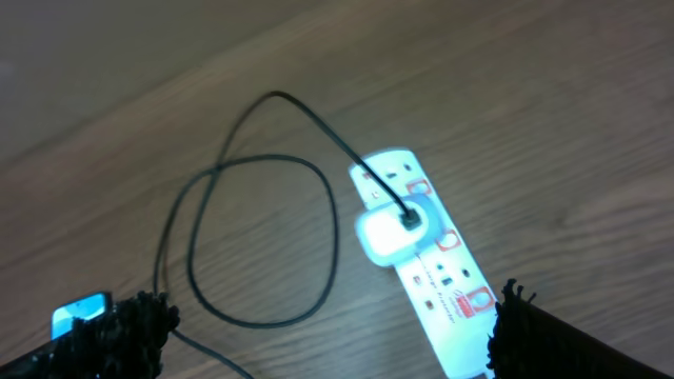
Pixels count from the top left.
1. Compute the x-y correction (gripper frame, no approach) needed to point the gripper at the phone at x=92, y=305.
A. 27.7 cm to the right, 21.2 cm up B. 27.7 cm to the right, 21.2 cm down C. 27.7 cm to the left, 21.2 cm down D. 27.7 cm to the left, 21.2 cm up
C
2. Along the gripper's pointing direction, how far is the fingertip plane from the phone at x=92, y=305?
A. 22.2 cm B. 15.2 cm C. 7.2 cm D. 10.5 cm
A
